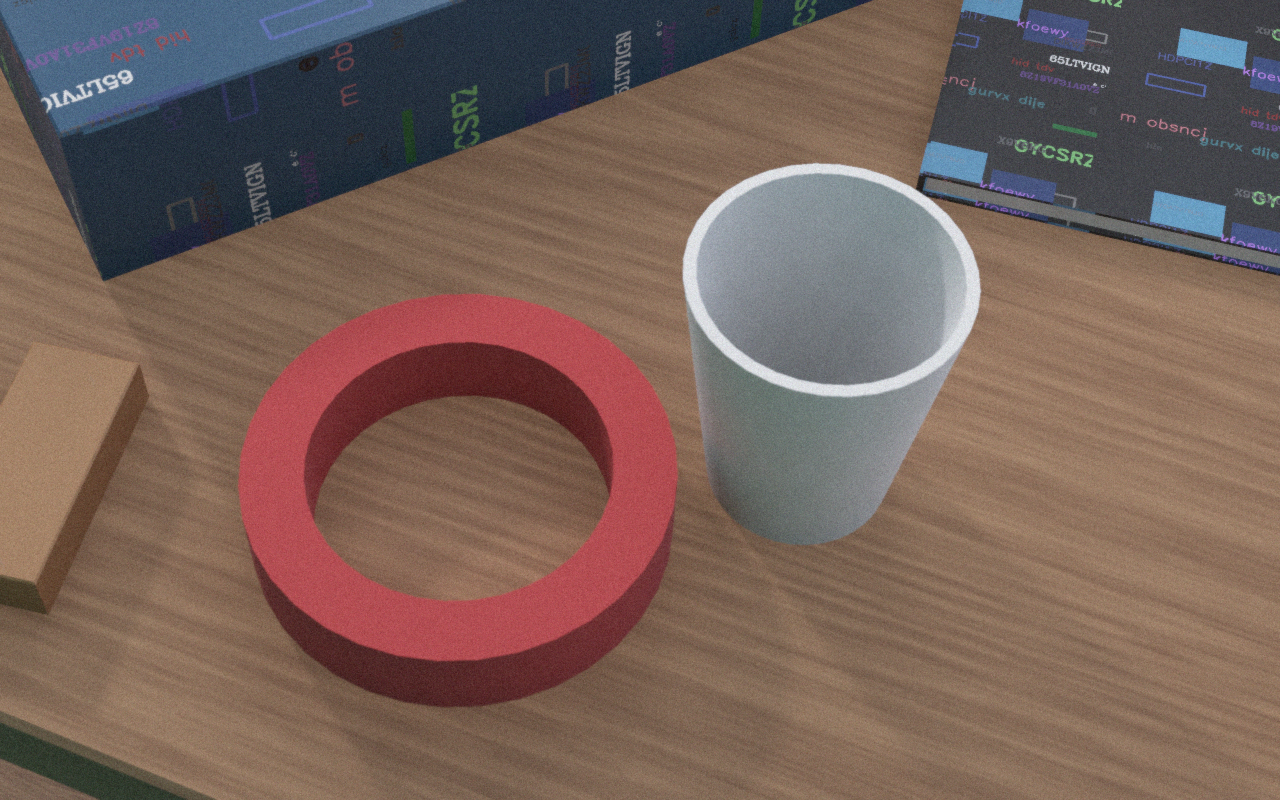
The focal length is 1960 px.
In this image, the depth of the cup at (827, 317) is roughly 0.501m.
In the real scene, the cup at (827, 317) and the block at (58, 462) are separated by 0.197m, point to point.
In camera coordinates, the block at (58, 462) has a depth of 0.489m.
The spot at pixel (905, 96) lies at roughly 0.593m from the camera.
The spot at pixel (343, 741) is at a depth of 0.465m.
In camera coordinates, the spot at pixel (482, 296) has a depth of 0.513m.
